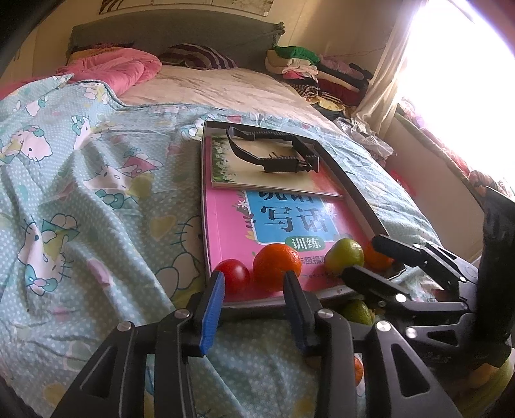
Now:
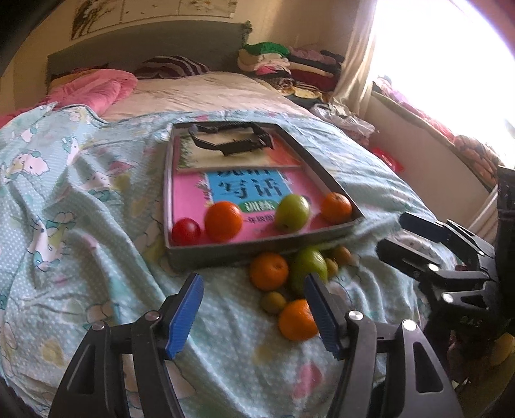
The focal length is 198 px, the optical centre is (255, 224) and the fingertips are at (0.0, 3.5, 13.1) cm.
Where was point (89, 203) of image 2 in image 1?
[97, 212]
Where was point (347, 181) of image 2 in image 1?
[384, 219]
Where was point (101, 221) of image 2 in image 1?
[114, 245]
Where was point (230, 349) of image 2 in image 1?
[274, 406]
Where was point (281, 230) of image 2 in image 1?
[333, 279]
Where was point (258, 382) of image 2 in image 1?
out of view
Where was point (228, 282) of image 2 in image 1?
[275, 336]
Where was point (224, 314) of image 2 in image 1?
[270, 372]
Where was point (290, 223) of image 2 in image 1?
[345, 274]
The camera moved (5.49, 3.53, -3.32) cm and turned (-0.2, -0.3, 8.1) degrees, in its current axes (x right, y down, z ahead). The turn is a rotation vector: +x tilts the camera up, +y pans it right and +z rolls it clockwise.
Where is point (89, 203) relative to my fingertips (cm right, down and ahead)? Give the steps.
Same point in image 1: (97, 212)
Lens distortion: too large to triangulate
Depth by eye ≈ 17.3 cm
Right of the camera ≈ -19.8 cm
Down from the camera ≈ -2.6 cm
From the fingertips = (right, down, depth) − fingertips = (-19.8, -2.6, 17.3) − (0.0, 3.5, 13.1) = (-19.8, -6.1, 4.2) cm
Between the fingers? no
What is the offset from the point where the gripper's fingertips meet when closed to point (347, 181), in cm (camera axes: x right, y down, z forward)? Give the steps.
Same point in image 1: (384, 219)
Lens distortion: too large to triangulate
Depth by eye ≈ 31.5 cm
Right of the camera ≈ 16.1 cm
Down from the camera ≈ -7.5 cm
From the fingertips = (right, down, depth) − fingertips = (16.1, -7.5, 31.5) − (0.0, 3.5, 13.1) = (16.1, -11.0, 18.4) cm
Between the fingers? no
